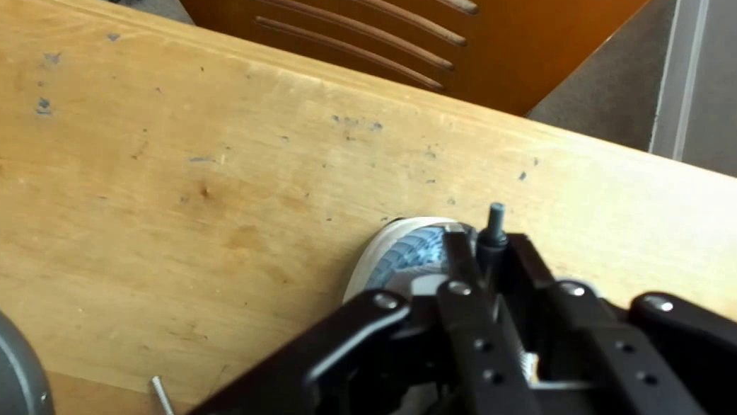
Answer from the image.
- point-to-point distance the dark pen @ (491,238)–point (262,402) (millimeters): 95
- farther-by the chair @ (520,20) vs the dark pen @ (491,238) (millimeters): 236
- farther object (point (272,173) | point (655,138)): point (655,138)
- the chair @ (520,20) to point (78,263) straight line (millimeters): 340
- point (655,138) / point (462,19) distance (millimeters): 879
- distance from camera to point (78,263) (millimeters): 266
